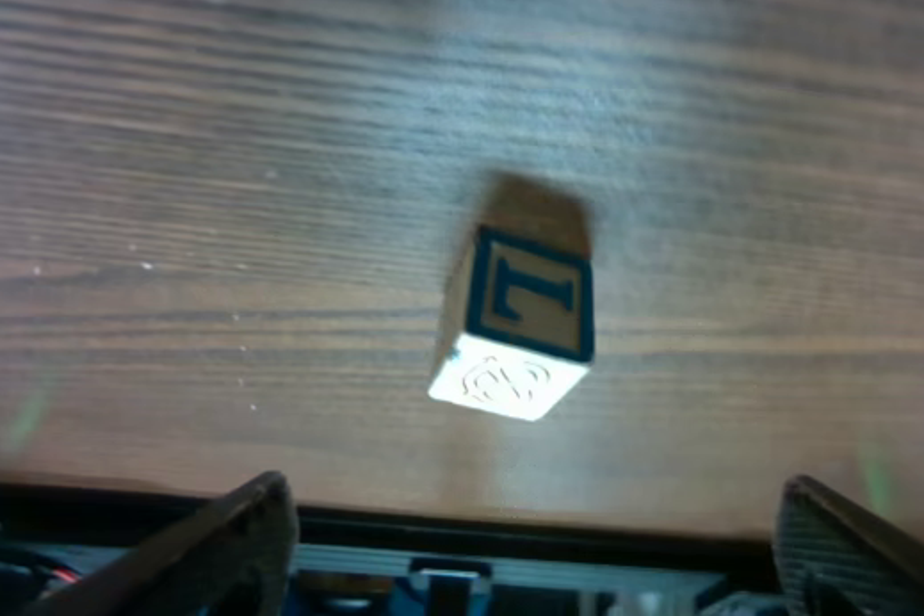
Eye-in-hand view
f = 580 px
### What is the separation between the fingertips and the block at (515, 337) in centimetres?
3.5cm

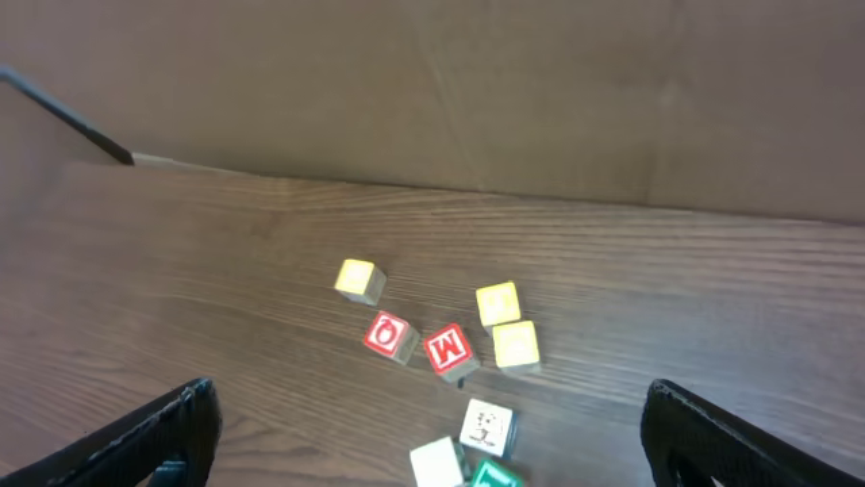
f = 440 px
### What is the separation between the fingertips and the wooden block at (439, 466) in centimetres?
22.6cm

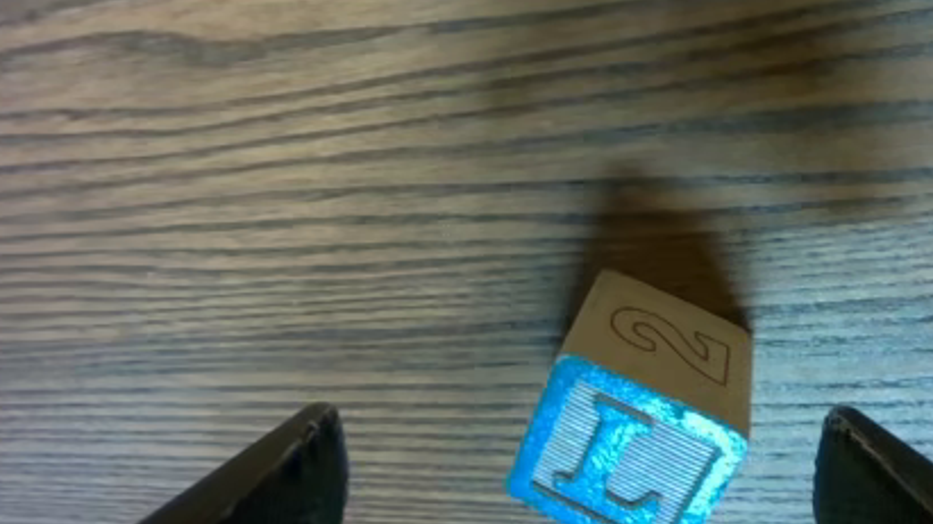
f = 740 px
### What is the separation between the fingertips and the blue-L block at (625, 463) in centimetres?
1.7cm

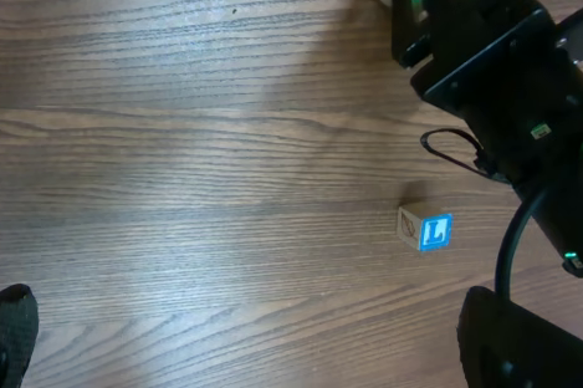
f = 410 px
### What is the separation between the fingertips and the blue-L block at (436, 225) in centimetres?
28.7cm

